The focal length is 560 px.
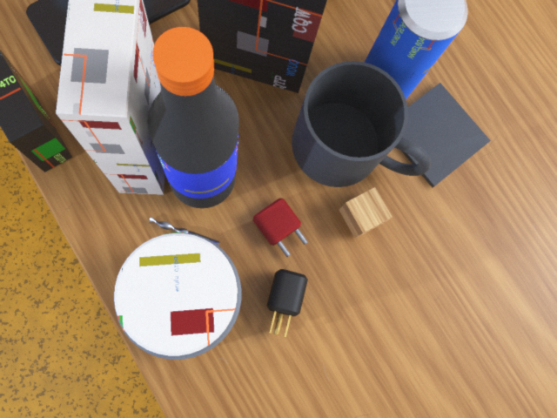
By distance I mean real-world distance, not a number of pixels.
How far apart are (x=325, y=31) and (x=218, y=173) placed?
0.730 feet

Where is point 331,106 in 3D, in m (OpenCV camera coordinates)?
(0.050, -0.096, 0.525)

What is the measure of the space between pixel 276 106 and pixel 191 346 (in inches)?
9.87

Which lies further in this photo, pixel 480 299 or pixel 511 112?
pixel 511 112

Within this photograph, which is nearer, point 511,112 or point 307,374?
point 307,374

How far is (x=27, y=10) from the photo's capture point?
0.513 metres

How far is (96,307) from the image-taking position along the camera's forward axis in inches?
47.11

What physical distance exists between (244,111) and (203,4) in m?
0.118

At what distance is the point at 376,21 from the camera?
55.3cm

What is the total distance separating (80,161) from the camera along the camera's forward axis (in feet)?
1.630

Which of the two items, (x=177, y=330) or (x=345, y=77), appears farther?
(x=345, y=77)

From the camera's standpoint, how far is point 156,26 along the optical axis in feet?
1.739

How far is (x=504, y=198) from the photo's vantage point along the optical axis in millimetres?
526

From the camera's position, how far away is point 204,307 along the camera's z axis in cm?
37.1

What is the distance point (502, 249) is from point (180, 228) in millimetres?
295

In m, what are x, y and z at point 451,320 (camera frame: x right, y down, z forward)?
(0.154, 0.099, 0.498)

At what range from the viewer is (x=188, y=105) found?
30.6 cm

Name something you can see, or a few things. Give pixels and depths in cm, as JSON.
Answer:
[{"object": "box", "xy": [28, 120], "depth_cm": 41.6}, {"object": "cube", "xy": [365, 212], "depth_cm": 48.0}, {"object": "tile", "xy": [442, 133], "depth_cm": 52.7}]
